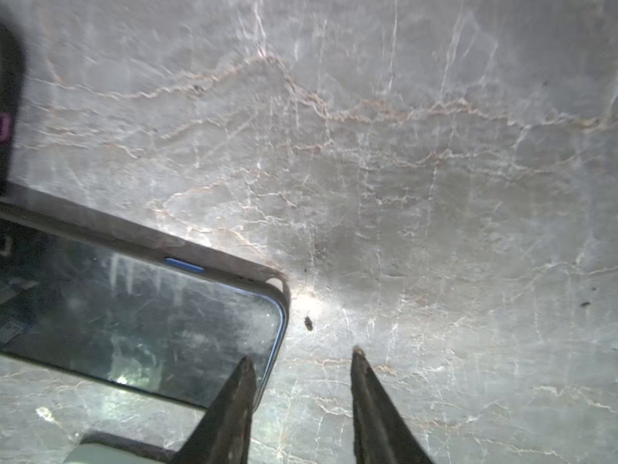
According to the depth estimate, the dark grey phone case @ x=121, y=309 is 12 centimeters from the camera.
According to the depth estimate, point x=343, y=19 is 10 centimeters from the camera.
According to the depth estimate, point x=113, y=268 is 12 centimeters from the camera.
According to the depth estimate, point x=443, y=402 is 15 centimeters from the camera.
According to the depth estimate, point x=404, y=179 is 12 centimeters from the camera.
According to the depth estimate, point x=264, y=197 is 12 centimeters from the camera.
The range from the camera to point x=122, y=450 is 16 centimeters.
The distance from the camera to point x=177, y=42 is 10 centimeters.
